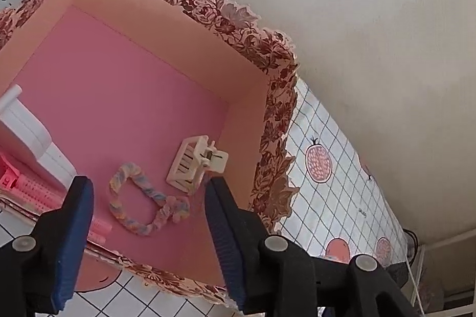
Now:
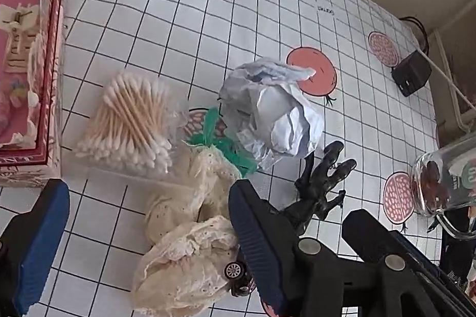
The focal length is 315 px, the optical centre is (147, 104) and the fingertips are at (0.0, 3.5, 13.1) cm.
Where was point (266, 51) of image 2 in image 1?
[319, 235]
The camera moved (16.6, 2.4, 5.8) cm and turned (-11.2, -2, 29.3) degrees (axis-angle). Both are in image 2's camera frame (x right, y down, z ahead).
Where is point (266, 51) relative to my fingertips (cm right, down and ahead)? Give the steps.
Same point in image 1: (319, 235)
Lens distortion: too large to triangulate
Estimated depth ≈ 30.3 cm
Right of the camera ≈ 12.2 cm
Down from the camera ≈ -5.4 cm
Offset = (right, down, depth) - fingertips = (12.2, -5.4, 30.3) - (0.0, 3.5, 13.1) = (12.2, -8.9, 17.2) cm
Would closing now pinch that exact spot? no
